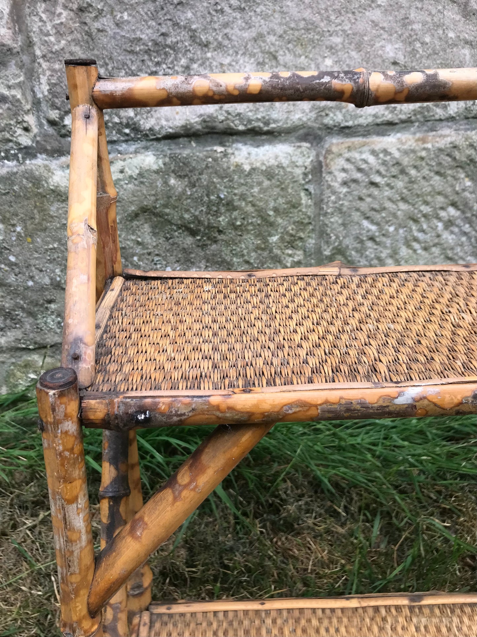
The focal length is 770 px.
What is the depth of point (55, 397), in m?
0.60
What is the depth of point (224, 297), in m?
0.80
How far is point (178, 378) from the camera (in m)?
0.65
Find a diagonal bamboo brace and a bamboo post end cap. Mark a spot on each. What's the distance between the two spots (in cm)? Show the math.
Diagonal bamboo brace: at (171, 507), depth ≈ 66.3 cm
Bamboo post end cap: at (58, 378), depth ≈ 61.2 cm
Gap across the image ≈ 14.3 cm
Depth gap = 66.3 - 61.2 = 5.1 cm
Distance = sqrt(gap across the image^2 + depth gap^2) = sqrt(14.3^2 + 5.1^2) = 15.2 cm
